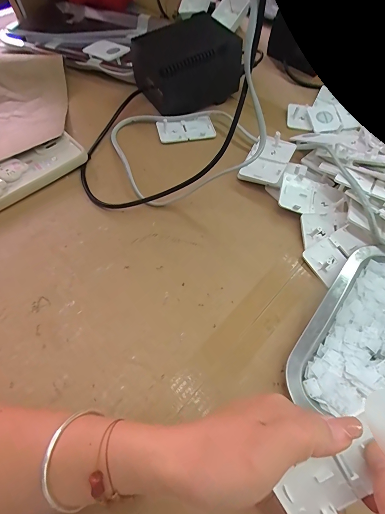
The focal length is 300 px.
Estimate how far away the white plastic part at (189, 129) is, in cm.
45.6
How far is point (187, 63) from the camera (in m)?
0.419
